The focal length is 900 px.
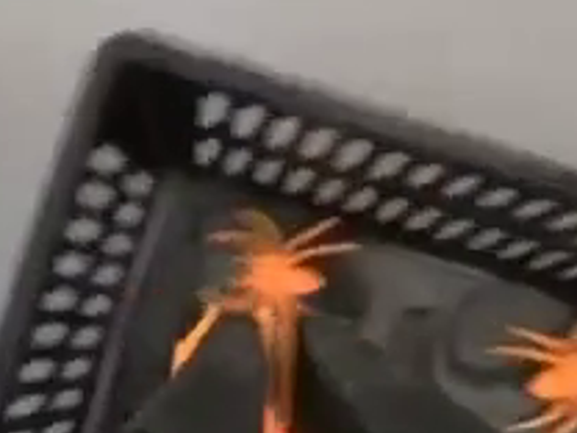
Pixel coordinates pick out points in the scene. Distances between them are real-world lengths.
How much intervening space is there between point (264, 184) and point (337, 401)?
0.383 ft

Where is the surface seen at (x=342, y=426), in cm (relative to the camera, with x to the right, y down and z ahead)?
(0.5, 1.9, 8.3)

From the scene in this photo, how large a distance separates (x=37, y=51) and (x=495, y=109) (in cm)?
10.7

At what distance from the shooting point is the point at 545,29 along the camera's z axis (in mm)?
217

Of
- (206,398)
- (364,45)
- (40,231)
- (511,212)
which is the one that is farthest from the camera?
(364,45)

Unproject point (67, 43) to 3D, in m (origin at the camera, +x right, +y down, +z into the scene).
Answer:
(-0.052, -0.041, 0.208)

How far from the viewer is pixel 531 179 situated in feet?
0.517

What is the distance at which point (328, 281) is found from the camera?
0.203 metres

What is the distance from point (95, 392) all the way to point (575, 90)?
12.8 centimetres

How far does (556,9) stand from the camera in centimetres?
21.8

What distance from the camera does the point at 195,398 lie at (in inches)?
3.14

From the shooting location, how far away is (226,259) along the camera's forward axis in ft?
0.659

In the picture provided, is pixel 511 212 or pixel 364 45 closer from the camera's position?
pixel 511 212

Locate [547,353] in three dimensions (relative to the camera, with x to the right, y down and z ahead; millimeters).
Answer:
(56, 30, 205)

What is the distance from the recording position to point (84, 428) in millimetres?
189

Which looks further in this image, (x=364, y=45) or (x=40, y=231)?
(x=364, y=45)

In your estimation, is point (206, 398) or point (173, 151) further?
point (173, 151)

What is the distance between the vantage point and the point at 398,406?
8.1cm

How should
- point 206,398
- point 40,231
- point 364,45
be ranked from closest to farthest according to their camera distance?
point 206,398 < point 40,231 < point 364,45

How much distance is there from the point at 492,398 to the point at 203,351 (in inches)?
4.88

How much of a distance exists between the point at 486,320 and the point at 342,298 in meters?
0.032

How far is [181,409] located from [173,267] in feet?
0.406

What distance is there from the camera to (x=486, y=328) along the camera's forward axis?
0.205 metres
